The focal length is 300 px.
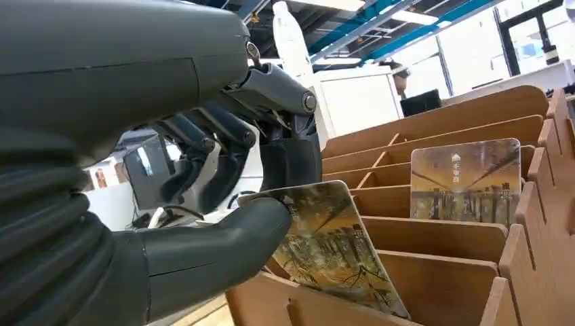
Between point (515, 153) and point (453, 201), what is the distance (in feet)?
0.14

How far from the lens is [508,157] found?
0.476 ft

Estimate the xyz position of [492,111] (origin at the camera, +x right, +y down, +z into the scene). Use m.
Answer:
(0.149, -0.038, 0.211)

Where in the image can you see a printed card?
(330, 253)

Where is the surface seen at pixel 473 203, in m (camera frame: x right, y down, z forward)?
(0.102, 0.021, 0.159)

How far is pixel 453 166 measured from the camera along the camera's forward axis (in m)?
0.17

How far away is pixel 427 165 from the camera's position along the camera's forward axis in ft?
0.62

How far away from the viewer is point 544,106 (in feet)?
0.60

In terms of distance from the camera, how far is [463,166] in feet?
0.55

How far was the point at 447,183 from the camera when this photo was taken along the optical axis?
0.17 metres

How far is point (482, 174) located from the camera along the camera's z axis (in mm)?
156

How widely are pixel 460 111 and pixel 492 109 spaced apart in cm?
2.4

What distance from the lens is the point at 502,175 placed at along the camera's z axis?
0.484 ft
